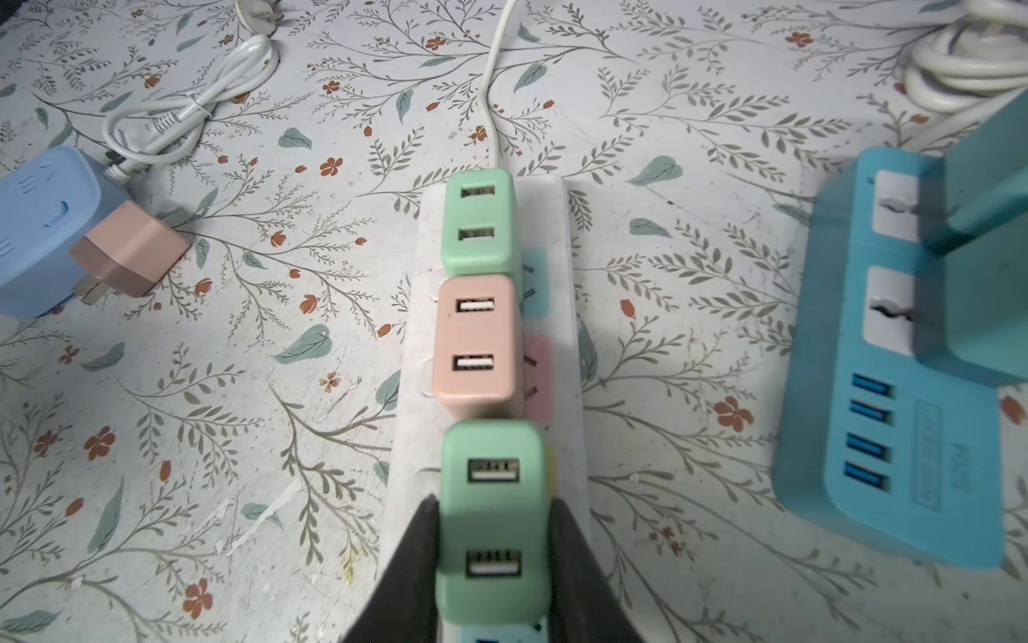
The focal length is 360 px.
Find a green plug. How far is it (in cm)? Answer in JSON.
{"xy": [494, 496], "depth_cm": 8.4}
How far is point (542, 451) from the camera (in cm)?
8.8
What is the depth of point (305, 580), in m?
0.159
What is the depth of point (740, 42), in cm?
24.7
